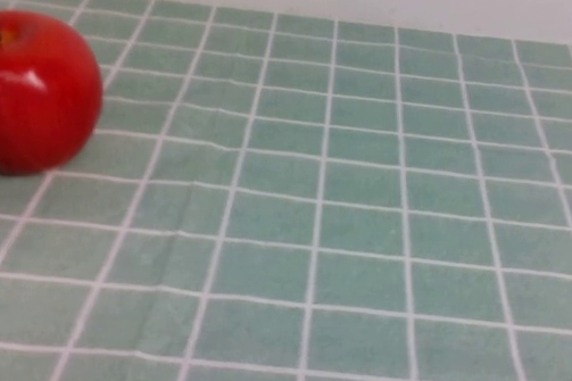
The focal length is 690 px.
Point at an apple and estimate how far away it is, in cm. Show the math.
Position in the image: (32, 91)
Opposite edges: (42, 14), (42, 171)
Size in pixels = 171 − 14 = 157 px
True size ≈ 8.0 cm
Distance = focal length × true size / size in pixels = 690 × 8.0 / 157 = 35.2 cm
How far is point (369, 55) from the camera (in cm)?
51.9
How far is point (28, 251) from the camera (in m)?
0.322
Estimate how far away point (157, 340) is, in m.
0.292
